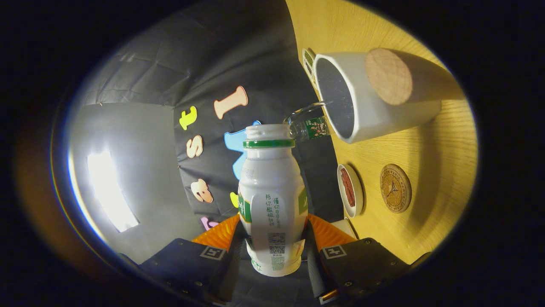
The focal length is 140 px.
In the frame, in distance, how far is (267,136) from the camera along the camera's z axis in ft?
0.305

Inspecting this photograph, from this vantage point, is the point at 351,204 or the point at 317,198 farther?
the point at 317,198

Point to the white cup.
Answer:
[375,107]

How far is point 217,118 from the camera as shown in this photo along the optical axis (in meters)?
0.888

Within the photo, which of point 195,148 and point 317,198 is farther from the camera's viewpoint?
point 195,148

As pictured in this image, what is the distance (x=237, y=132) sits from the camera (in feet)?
2.838

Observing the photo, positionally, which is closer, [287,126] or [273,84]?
[287,126]

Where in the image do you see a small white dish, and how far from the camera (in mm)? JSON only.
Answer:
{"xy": [349, 191], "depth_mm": 406}

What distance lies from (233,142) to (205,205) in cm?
68.9

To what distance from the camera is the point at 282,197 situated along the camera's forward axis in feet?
0.287

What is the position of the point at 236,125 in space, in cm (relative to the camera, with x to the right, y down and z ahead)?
(-26.1, -24.5, 85.6)

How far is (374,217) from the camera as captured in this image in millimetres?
266

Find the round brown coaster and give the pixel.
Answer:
(395, 188)

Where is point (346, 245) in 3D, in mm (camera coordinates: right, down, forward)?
(43, 61, 62)

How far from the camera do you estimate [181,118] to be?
984 mm

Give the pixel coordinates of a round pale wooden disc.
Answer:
(388, 76)

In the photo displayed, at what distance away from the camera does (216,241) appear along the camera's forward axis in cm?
7.6

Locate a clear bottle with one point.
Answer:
(308, 123)

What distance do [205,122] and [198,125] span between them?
0.086 meters

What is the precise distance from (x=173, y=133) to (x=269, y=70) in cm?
106.1

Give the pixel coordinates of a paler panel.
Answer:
(110, 192)

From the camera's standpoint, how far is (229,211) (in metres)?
0.953

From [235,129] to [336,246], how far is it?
90.0 centimetres
